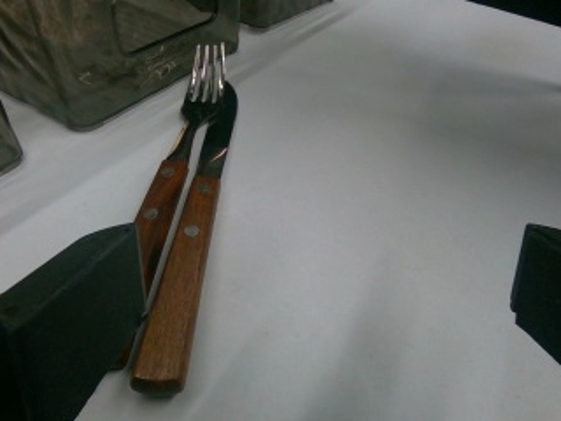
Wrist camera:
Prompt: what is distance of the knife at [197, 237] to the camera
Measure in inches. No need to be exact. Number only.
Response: 6

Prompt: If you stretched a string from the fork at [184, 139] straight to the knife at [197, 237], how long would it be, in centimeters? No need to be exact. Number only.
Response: 8

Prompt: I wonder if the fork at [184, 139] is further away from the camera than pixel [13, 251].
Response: Yes

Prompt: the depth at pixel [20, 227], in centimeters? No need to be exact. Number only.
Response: 16

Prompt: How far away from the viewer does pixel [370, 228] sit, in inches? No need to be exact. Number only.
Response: 7

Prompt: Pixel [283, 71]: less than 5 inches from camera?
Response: No

